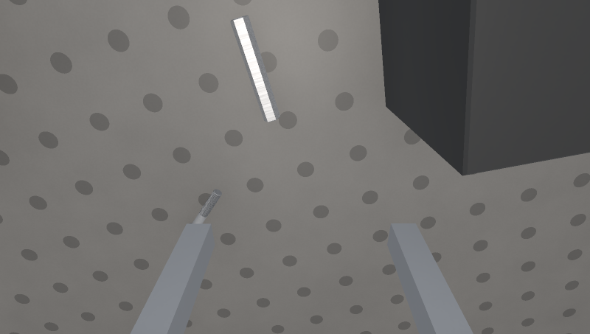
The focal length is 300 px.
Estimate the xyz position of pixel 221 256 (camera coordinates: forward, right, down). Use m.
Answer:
(0.186, -0.045, 0.055)

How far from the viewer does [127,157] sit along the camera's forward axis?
0.155 metres

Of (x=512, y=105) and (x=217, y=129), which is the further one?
(x=217, y=129)

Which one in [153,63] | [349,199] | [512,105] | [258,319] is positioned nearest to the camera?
[512,105]

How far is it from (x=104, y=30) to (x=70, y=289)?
0.535ft

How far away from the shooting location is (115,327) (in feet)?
0.694

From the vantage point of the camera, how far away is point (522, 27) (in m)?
0.065

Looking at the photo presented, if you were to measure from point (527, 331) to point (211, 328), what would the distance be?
0.232 metres

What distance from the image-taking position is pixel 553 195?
0.172 metres

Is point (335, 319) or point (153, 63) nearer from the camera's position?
point (153, 63)

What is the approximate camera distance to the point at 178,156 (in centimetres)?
15.5

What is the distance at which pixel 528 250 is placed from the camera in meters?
0.190

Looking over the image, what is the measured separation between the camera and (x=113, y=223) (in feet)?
0.567

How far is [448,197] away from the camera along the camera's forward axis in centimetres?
17.1

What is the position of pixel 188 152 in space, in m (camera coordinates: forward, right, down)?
(0.155, -0.054, -0.007)

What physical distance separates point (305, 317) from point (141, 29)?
197mm

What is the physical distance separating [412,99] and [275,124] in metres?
0.066
